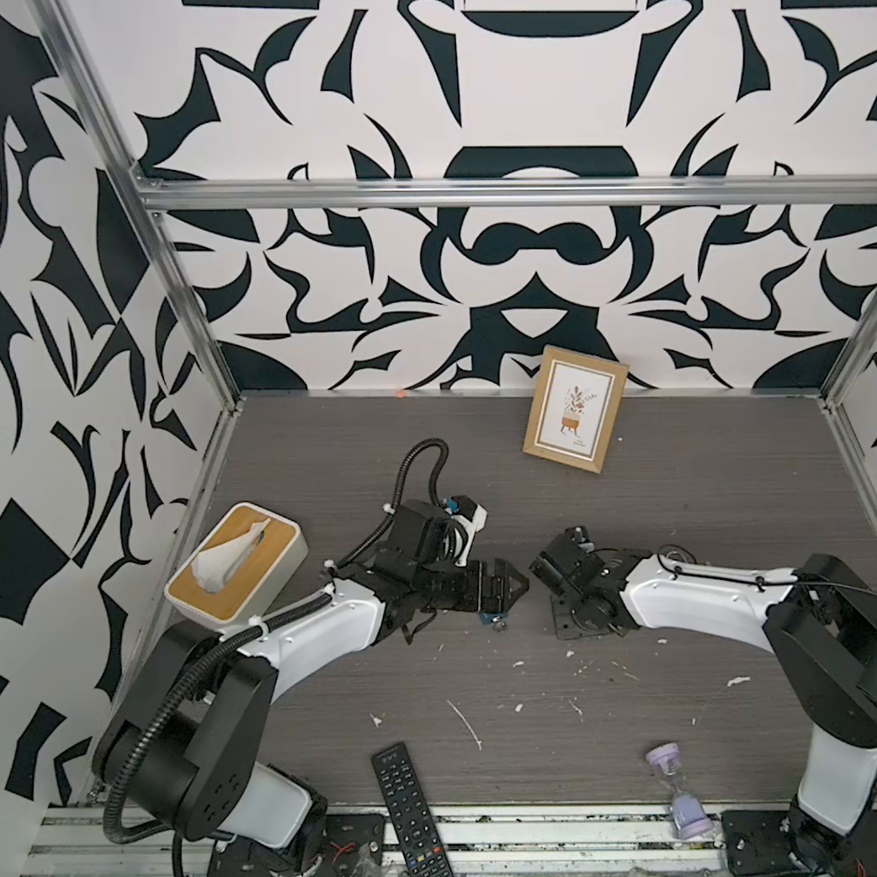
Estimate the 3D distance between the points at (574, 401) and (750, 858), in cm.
68.3
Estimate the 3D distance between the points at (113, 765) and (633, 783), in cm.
60.8
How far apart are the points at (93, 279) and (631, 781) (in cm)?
98.1
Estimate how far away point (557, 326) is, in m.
1.175
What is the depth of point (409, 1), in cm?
78.1
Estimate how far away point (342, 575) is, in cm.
65.5
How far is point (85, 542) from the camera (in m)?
0.869
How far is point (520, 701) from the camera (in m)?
0.869
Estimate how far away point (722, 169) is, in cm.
94.4
